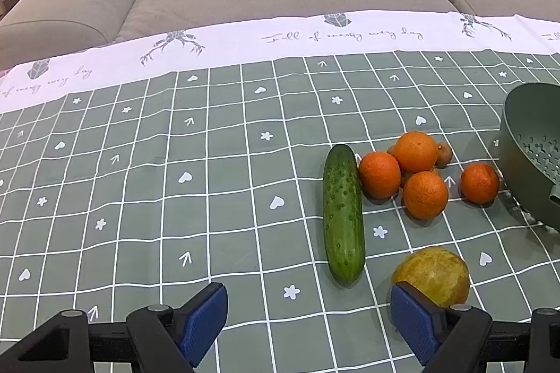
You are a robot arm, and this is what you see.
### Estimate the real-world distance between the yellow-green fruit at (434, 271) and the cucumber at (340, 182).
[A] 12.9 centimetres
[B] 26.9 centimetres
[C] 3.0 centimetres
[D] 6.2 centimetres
A

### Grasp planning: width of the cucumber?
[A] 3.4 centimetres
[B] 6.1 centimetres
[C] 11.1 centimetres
A

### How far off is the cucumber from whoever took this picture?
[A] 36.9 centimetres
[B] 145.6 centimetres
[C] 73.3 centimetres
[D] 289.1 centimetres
A

